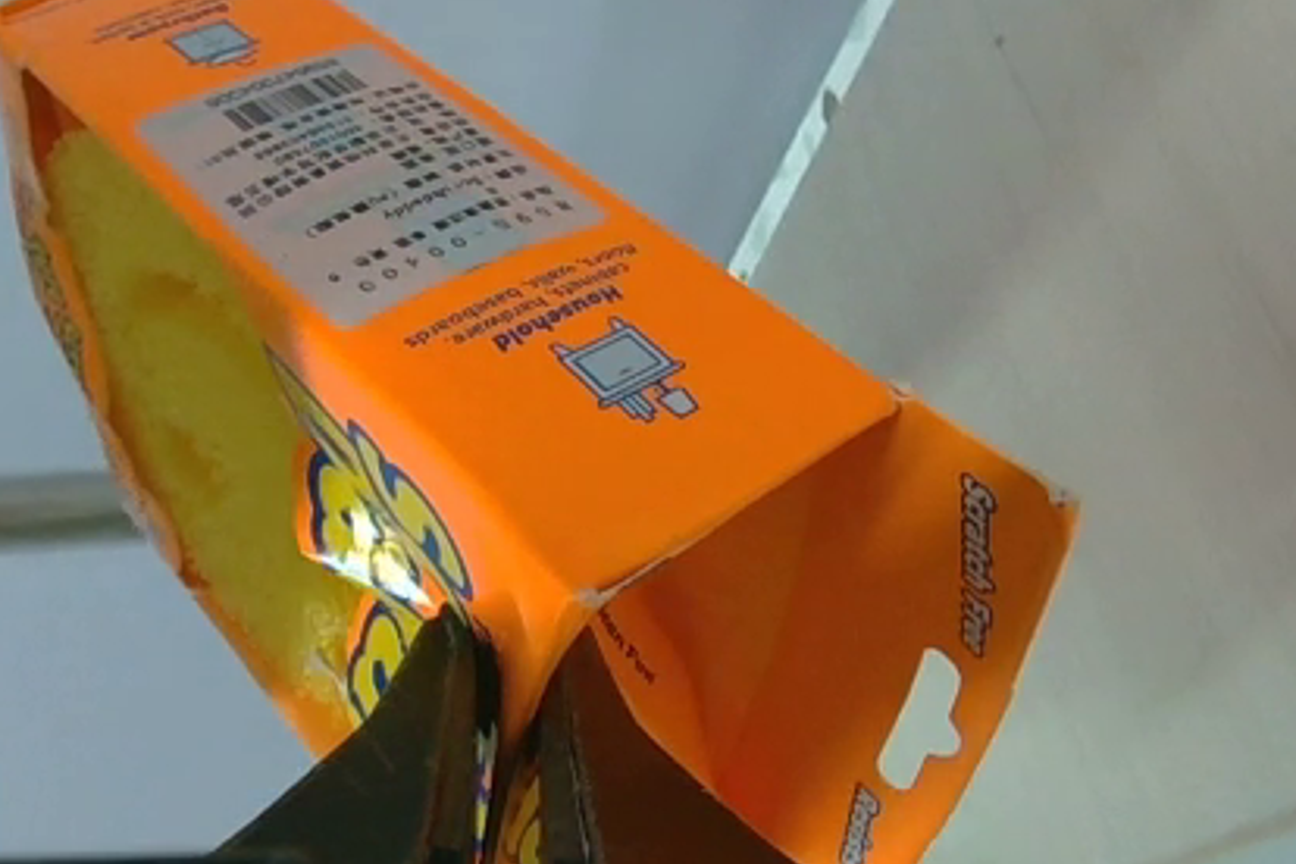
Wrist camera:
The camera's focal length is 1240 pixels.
What's your best estimate of how long the orange pack at [405, 377] is? I need it in inches. A rough figure will do. Say it as you would aloud. Answer: six inches
